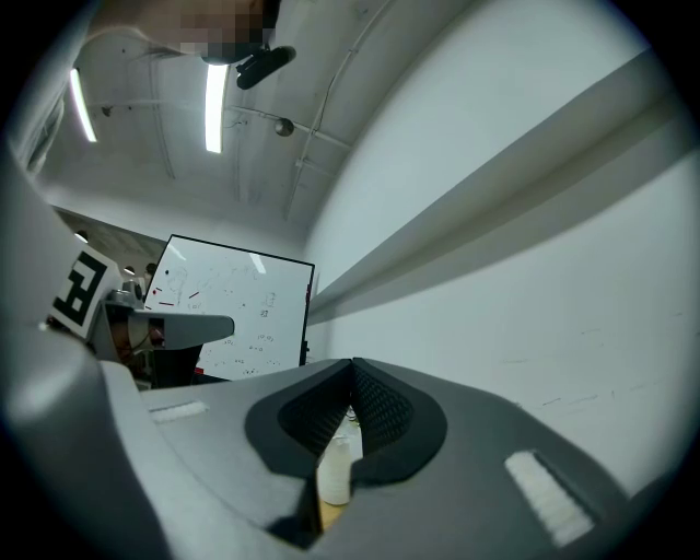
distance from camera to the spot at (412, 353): 507 millimetres
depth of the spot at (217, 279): 899 millimetres
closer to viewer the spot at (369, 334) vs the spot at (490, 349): The spot at (490, 349)
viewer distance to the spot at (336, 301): 1207 millimetres
